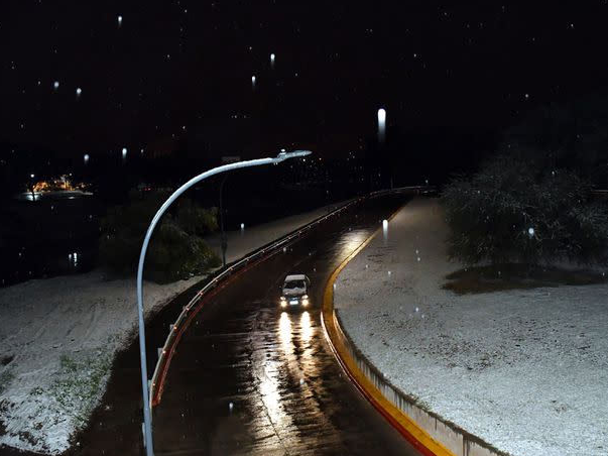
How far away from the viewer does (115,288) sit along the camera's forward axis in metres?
38.9

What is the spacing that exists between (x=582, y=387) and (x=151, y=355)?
607 inches

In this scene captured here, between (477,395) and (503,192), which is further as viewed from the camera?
(503,192)

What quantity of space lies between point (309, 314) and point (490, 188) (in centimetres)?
1205

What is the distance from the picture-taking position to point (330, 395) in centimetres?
1784

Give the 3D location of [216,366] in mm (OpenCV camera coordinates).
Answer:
(-3124, 4957, 21439)

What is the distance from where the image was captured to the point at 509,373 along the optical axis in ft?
55.2

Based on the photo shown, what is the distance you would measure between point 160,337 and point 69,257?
4438cm

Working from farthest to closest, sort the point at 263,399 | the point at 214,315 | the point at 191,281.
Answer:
1. the point at 191,281
2. the point at 214,315
3. the point at 263,399

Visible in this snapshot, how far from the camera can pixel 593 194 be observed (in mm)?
55627

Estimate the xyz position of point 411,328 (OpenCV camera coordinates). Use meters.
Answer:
(4.31, 4.01, 23.56)

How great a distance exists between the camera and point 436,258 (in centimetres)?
4143

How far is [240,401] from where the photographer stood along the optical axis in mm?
17844

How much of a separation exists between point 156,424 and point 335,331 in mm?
10600

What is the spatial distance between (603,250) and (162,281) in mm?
27310

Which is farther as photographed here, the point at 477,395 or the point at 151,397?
the point at 151,397

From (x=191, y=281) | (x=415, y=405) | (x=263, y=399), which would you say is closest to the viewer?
(x=415, y=405)

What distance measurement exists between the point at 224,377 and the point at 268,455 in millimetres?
6427

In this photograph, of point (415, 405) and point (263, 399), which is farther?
point (263, 399)

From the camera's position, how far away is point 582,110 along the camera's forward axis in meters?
60.3

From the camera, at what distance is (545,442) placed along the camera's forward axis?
12136mm

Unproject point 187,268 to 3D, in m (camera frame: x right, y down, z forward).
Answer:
(-7.99, 2.80, 41.15)

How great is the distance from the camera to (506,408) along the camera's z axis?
14298 millimetres
